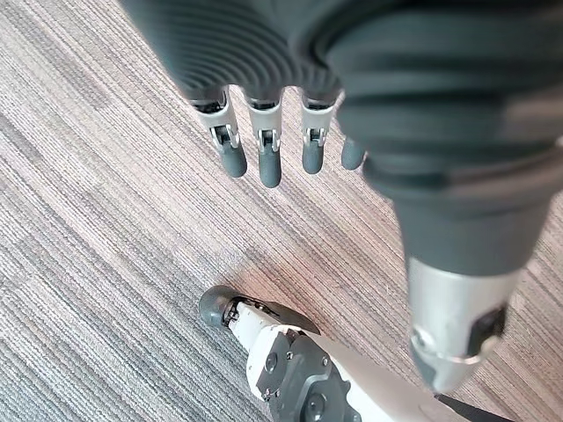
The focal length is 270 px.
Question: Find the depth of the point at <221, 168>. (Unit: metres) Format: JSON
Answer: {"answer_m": 0.456}

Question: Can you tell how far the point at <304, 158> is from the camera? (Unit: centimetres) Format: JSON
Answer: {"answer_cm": 16.5}

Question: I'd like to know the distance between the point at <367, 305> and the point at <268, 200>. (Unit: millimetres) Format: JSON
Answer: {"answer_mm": 247}

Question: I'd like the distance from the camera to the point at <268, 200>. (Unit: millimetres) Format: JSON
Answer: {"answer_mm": 458}

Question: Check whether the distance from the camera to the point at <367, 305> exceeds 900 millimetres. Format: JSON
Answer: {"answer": false}

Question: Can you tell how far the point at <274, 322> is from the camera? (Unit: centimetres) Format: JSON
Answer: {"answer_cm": 30.5}

